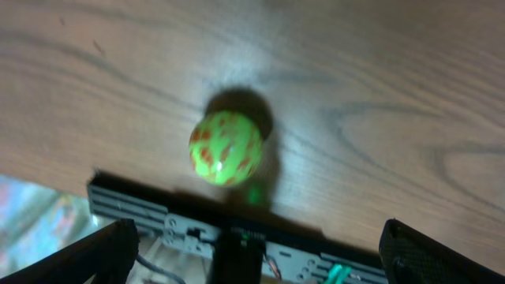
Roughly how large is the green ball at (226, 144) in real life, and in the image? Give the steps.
Physical span ≈ 6.1 cm
Opposite edges: (226, 111), (226, 184)
Span in the image = 184 - 111 = 73 px
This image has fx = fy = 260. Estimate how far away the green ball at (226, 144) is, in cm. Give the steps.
Distance from the camera = focal length * physical span / span in the image = 260 * 6.1 / 73 = 21.7 cm
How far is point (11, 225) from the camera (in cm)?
81.1
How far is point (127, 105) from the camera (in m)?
0.263
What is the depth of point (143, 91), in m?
0.253
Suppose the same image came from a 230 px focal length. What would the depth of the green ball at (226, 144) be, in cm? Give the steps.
Distance from the camera = focal length * physical span / span in the image = 230 * 6.1 / 73 = 19.2 cm
